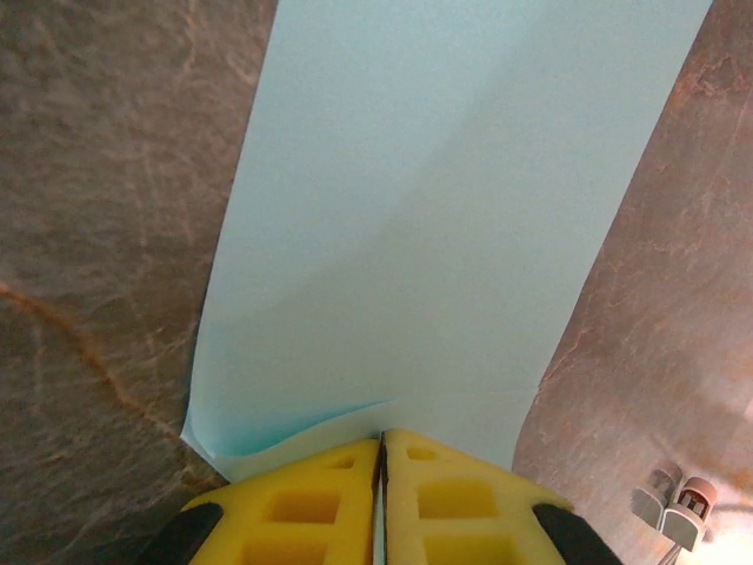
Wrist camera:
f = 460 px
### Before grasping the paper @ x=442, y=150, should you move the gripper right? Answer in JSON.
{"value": true}

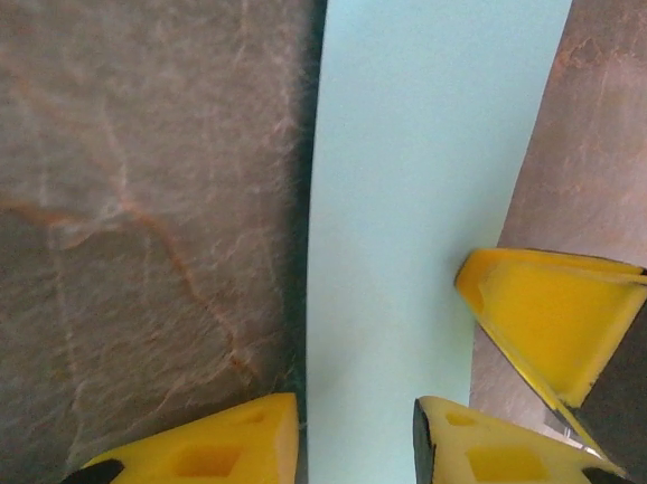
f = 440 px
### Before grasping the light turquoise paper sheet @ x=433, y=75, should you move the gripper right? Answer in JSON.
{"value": true}

